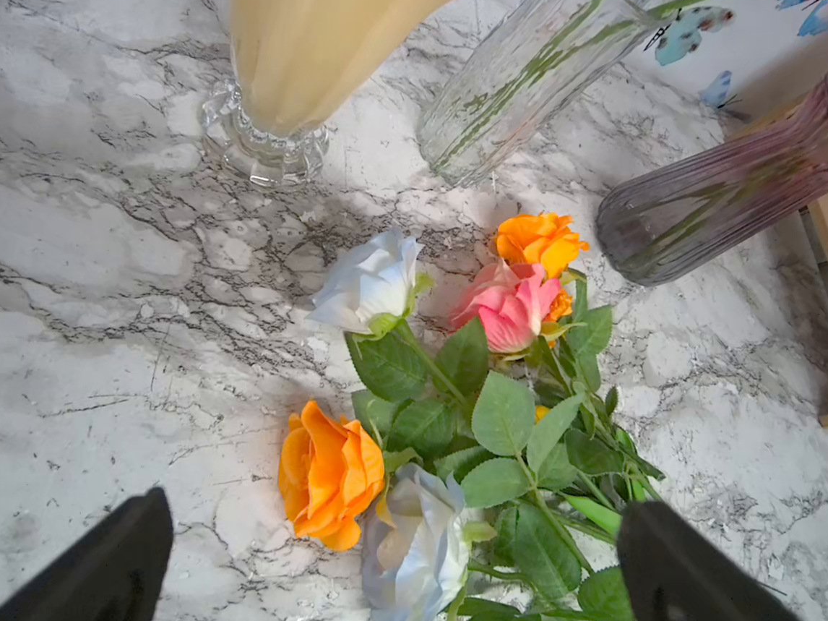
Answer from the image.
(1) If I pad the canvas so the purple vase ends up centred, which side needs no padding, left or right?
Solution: left
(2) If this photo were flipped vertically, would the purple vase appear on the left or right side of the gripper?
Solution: right
